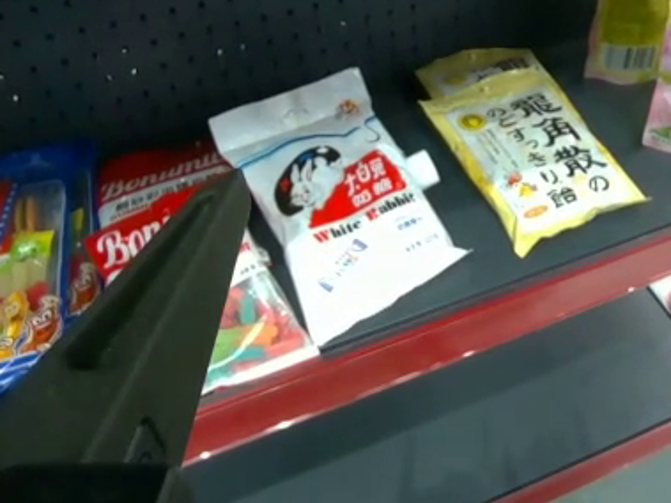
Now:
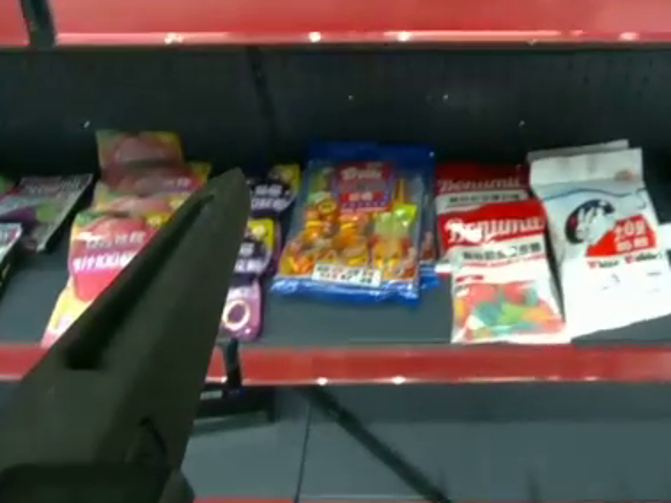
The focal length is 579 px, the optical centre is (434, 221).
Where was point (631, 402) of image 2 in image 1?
[472, 379]
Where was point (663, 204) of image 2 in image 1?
[408, 132]
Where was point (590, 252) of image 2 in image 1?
[317, 220]
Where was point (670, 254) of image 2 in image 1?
[427, 191]
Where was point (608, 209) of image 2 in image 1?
[331, 157]
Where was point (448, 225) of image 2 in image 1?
[102, 244]
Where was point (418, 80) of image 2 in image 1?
[2, 46]
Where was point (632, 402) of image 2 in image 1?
[474, 378]
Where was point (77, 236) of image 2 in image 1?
out of view
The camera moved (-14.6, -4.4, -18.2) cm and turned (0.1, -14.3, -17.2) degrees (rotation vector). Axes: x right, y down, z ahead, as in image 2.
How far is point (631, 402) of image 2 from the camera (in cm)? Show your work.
Match in image 1: (472, 379)
Lens distortion: small
Without the rotation = (472, 379) rotated by (-0.1, 14.3, 17.2) degrees = (569, 413)
Disparity in x = 569 - 631 = -62 px
Pixels from centre = 569 - 434 = 135 px
Depth = (focal length · move right - pixels from centre · move ahead) / disparity = (579 · (-14.6) - 135 · (-18.2)) / (-62) = (-8453.4 - (-2457)) / (-62) = -5996.4 / (-62) = 96.7 cm
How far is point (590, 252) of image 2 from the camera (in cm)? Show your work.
Match in image 1: (317, 220)
Lens distortion: small
Without the rotation = (317, 220) rotated by (-0.1, 14.3, 17.2) degrees = (466, 208)
Disparity in x = 466 - 590 = -124 px
Pixels from centre = 466 - 434 = 32 px
Depth = (focal length · move right - pixels from centre · move ahead) / disparity = (579 · (-14.6) - 32 · (-18.2)) / (-124) = (-8453.4 - (-582.4)) / (-124) = -7871 / (-124) = 63.5 cm
